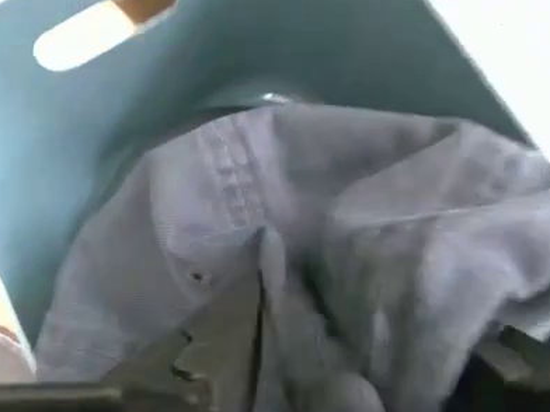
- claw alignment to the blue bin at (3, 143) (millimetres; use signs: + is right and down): (-128, -16)
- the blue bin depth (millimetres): 186
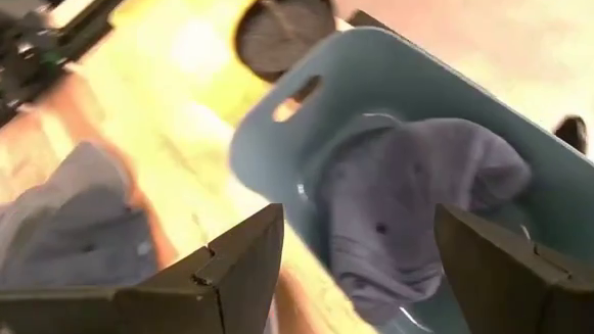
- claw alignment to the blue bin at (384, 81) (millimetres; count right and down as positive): (+41, -11)
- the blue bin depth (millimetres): 341
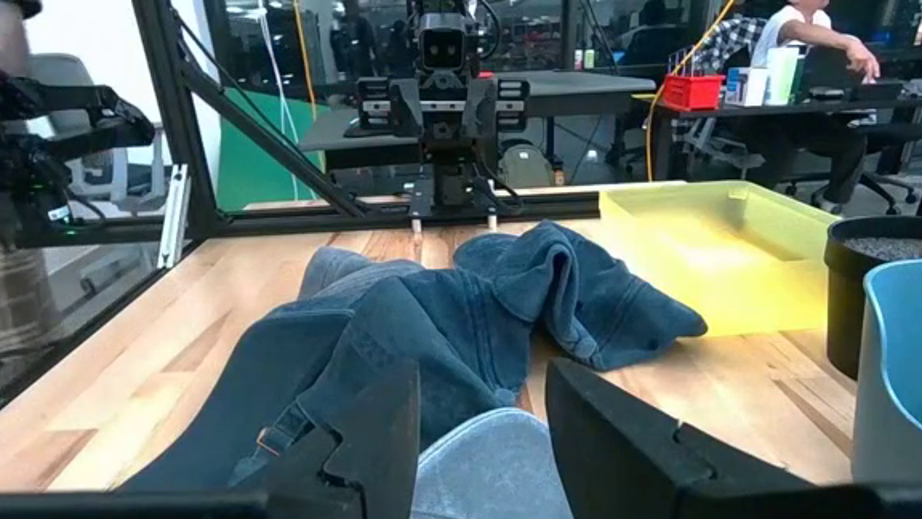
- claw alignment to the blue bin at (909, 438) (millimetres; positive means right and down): (+185, +78)
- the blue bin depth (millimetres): 217
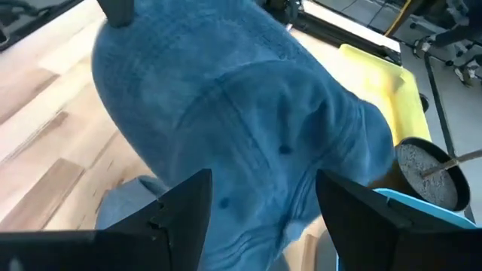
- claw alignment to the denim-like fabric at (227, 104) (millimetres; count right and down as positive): (-21, -26)
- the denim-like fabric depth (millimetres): 129
